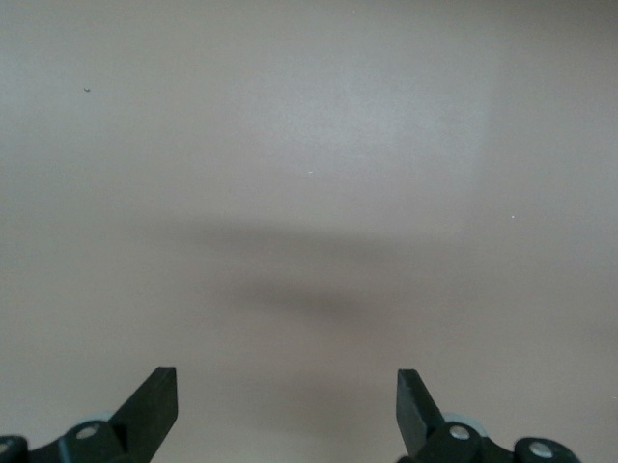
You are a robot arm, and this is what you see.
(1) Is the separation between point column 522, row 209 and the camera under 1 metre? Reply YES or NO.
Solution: YES
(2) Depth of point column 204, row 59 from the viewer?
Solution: About 0.469 metres
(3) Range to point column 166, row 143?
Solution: About 0.489 metres
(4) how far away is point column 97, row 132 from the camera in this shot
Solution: About 0.490 metres
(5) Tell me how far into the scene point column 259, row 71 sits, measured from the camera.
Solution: About 0.468 metres
